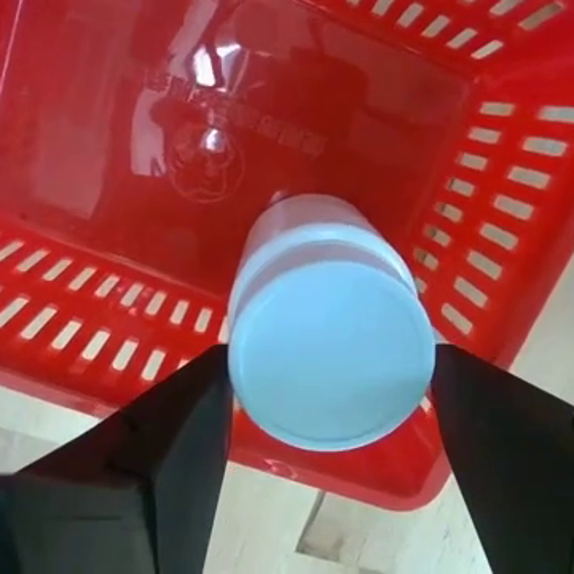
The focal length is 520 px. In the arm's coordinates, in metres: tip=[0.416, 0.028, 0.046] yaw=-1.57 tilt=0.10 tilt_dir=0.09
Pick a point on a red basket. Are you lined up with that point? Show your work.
Red basket: at (51, 145)
Where the gripper would land: (345, 374)
Error right in the image: about -0.081 m
Error up in the image: about 0.047 m
Image right, in the arm's axes = (cos(yaw), sin(yaw)) = (cos(-1.57), sin(-1.57)) = (0.001, -1.000)
Image up, in the arm's axes = (-sin(yaw), cos(yaw)) = (1.000, 0.001)
Move = error right * image right + error up * image up = -0.081 * (0.001, -1.000) + 0.047 * (1.000, 0.001) = (0.047, 0.081) m
Target = tip + move = (0.416, 0.028) + (0.047, 0.081) = (0.463, 0.109) m
Distance to move = sqrt(0.047^2 + 0.081^2) = 0.094 m
Lined up (within 0.02 m)? 0.094 >= 0.02, so no
